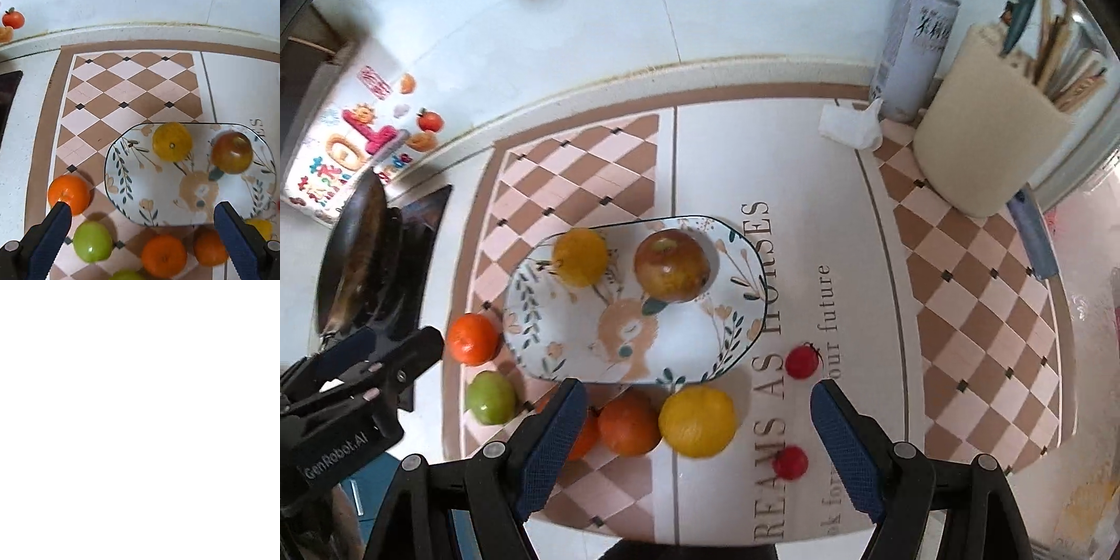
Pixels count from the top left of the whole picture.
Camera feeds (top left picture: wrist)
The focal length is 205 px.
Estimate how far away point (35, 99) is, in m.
0.381
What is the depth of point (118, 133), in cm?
34.8
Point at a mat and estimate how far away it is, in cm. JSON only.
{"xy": [126, 87], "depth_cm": 38.2}
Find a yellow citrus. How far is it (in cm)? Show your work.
Location: (171, 141)
Edges: (152, 142), (192, 142)
Apparent span = 192 − 152 = 40 px
Real span ≈ 5.7 cm
Distance from the camera = focal length × real span ÷ apparent span = 205 × 5.7 ÷ 40 = 29.2 cm
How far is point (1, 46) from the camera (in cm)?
40.1
